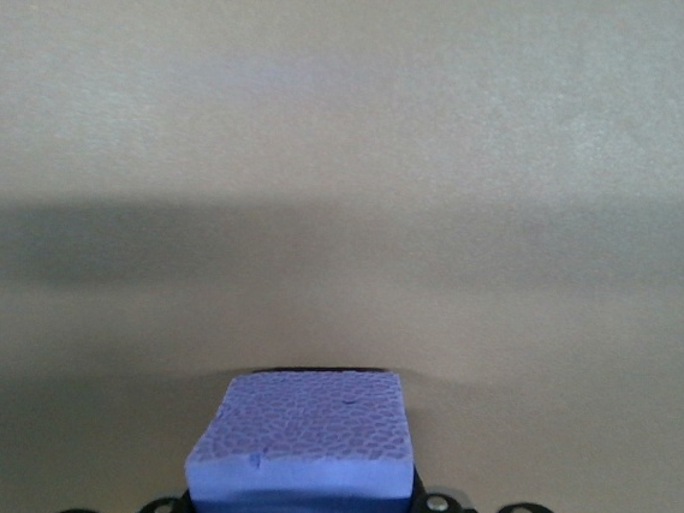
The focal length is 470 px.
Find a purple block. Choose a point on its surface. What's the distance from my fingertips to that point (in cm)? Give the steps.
Where the fingertips would meet: pixel (313, 459), depth ≈ 16.4 cm
Purple block: pixel (299, 469), depth ≈ 11.5 cm
Ahead = object depth - fingertip depth = 11.5 - 16.4 = -4.9 cm
Right of the fingertips ≈ 0.0 cm
Down from the fingertips ≈ -1.5 cm
Distance = √(ahead² + right² + down²) = √((-4.9)² + 0.0² + (-1.5)²) = 5.1 cm
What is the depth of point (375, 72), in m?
0.15
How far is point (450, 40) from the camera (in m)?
0.15
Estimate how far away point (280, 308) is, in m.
0.17
